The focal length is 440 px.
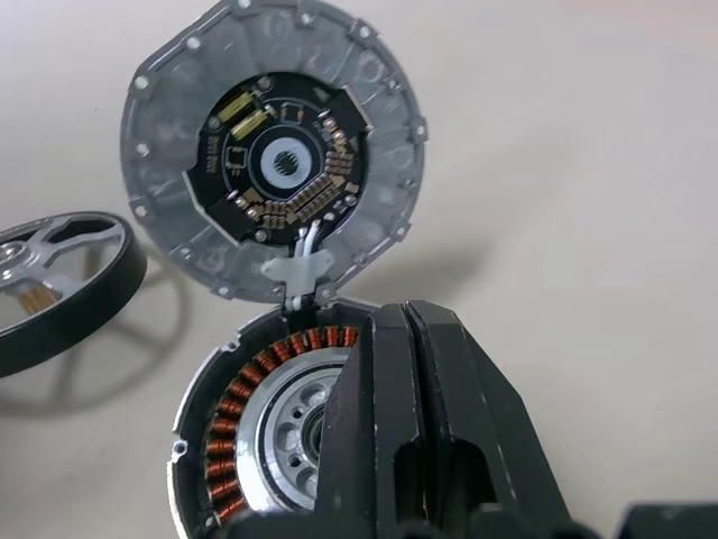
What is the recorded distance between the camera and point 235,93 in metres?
0.12

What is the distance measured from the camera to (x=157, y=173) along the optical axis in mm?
123

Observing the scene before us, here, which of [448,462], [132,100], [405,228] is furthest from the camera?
[405,228]

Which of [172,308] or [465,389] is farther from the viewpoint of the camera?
[172,308]

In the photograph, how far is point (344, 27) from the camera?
126mm

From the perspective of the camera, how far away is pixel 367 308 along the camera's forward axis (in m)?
0.16

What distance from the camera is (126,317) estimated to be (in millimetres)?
186

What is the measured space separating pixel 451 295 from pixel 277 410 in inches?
3.75

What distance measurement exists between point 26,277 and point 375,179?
0.13 meters

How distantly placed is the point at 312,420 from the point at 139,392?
0.250 ft

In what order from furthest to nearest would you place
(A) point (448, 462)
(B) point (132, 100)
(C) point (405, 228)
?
(C) point (405, 228) → (B) point (132, 100) → (A) point (448, 462)

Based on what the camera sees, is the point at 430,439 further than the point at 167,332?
No

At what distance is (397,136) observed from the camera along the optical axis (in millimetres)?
146

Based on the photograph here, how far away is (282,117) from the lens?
133 millimetres

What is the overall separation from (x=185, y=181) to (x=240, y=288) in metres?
0.04

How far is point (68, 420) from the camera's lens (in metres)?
0.16

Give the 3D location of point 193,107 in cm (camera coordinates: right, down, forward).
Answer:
(-4.4, -4.5, 12.0)

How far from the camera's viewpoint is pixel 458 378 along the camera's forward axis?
2.70 inches

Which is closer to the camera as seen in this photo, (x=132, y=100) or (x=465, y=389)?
(x=465, y=389)

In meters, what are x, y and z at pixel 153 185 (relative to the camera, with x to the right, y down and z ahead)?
(-0.056, -0.024, 0.124)

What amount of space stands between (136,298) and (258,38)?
125 mm

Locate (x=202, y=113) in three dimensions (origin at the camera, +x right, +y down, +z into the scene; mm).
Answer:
(-42, -43, 122)

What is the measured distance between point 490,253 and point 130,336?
164mm
